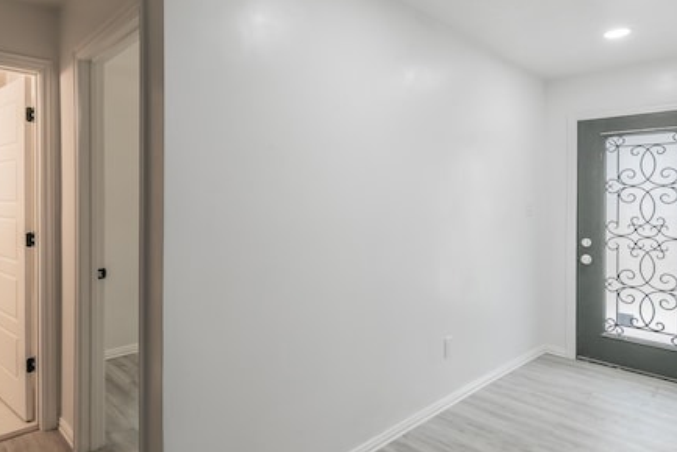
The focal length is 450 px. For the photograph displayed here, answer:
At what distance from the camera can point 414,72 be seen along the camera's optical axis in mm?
2808

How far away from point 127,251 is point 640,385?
172 inches

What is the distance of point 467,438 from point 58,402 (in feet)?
8.02

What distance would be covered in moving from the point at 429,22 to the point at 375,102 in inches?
32.7

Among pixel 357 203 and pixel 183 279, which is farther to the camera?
pixel 357 203

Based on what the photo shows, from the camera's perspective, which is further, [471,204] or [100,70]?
[471,204]

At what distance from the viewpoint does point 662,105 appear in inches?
155

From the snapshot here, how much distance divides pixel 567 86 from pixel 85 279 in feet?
14.1

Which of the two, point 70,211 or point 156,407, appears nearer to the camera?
point 156,407

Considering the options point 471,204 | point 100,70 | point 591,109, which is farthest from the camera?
point 591,109

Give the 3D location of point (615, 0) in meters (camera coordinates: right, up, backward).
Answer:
(1.57, 1.31, -2.78)

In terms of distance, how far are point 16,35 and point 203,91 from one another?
60.8 inches

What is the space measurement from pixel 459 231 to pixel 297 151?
159cm

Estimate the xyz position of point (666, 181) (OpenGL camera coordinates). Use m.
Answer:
(2.56, 0.37, -3.97)

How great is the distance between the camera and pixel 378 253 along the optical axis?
102 inches

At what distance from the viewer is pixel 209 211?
1.75 m

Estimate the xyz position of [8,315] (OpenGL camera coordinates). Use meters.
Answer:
(-2.14, -0.59, -2.69)

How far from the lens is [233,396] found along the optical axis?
74.5 inches

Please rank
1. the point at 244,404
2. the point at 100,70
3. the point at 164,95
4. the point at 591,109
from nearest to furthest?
the point at 164,95 → the point at 244,404 → the point at 100,70 → the point at 591,109

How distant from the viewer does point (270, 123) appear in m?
1.96

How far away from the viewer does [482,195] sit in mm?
3529

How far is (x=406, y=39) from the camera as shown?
2.73m

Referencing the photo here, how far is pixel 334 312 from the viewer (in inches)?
92.2
